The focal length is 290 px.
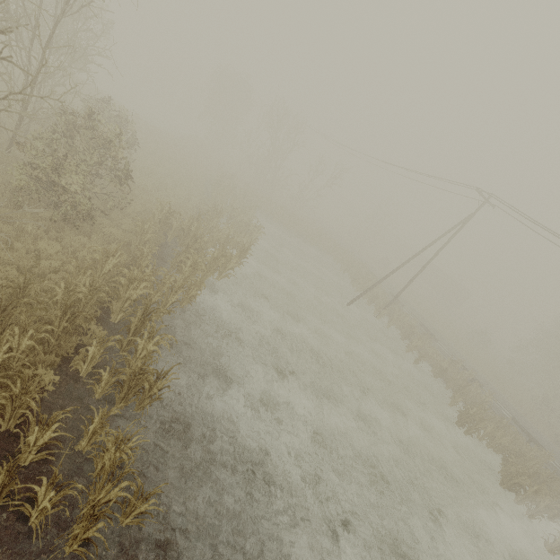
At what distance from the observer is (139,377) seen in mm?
6393

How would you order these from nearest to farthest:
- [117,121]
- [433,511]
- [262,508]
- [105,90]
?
[262,508] → [433,511] → [117,121] → [105,90]

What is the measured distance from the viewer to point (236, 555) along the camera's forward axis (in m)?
6.00

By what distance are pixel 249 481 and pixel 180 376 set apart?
336 cm

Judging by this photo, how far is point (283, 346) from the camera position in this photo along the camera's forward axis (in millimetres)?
13287

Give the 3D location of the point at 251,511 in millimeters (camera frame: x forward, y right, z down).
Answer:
(6843, -665, 5493)

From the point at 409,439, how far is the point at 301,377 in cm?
632

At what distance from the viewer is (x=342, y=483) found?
916 cm

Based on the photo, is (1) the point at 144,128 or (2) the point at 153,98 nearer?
(1) the point at 144,128

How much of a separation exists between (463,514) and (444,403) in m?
8.64

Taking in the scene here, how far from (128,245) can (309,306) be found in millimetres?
11237

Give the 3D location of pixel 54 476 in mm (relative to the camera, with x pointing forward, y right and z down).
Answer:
(4121, -3230, 2823)

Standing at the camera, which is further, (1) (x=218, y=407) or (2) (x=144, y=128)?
(2) (x=144, y=128)

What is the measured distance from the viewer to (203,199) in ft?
68.7

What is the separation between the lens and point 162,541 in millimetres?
5458

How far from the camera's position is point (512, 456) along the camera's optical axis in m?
15.5

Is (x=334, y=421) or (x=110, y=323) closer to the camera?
(x=110, y=323)

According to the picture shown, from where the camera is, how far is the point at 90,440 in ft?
18.5

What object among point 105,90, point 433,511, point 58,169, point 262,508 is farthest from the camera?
point 105,90

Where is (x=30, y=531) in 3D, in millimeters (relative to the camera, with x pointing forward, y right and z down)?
(4580, -3957, 4004)

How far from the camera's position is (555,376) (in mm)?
32526
